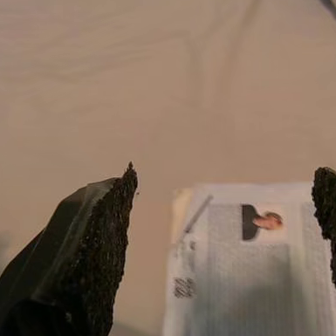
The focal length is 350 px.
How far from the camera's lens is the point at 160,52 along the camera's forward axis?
462mm

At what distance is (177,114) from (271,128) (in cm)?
10.7

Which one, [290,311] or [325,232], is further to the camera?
[290,311]

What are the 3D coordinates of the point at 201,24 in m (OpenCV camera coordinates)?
(0.045, -0.196, 0.475)

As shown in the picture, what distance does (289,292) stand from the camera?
29.2 centimetres

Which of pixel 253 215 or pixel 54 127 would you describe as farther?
pixel 54 127

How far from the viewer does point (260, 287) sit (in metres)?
0.299

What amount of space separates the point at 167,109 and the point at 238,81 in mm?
90

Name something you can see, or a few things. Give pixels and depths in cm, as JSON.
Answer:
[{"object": "white packet", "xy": [260, 278], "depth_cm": 30.2}]

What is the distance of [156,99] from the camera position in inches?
16.65

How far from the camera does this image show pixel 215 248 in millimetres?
322

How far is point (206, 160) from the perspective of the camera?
0.368 metres

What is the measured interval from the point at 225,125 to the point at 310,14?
0.203 meters

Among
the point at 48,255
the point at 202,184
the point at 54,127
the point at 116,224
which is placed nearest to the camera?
the point at 48,255

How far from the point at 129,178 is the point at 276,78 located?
341 mm

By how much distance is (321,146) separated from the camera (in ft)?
1.144

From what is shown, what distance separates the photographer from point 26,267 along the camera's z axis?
66 millimetres

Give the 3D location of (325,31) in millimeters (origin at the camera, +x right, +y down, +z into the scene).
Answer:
(195, -168, 422)
